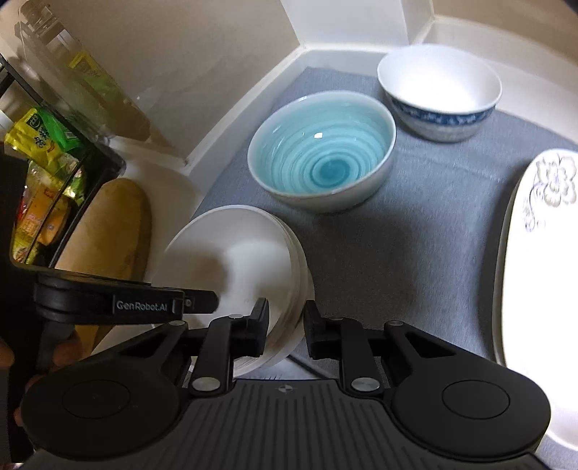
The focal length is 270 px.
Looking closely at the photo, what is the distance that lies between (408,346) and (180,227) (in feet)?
0.853

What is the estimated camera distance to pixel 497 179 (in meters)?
0.173

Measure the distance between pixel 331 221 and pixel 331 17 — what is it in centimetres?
25.4

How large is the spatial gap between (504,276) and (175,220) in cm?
30.9

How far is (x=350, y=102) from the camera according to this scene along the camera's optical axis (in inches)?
8.81

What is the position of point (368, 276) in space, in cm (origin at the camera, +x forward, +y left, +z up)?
(18.1, -5.6, -2.7)

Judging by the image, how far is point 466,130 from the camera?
176 millimetres

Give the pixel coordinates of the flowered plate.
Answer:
(534,231)

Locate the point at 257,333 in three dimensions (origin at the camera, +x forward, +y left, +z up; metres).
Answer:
(0.090, 0.011, -0.034)

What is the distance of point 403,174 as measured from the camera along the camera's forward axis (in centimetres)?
20.9

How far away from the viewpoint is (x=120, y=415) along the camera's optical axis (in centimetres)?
3.8

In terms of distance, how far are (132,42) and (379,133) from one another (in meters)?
0.230

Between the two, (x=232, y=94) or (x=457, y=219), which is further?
(x=232, y=94)

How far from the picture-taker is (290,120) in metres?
0.238

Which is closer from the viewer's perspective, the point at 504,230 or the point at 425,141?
the point at 504,230

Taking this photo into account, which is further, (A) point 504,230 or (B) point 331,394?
(A) point 504,230

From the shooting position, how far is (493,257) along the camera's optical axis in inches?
5.91

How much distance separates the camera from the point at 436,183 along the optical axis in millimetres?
194
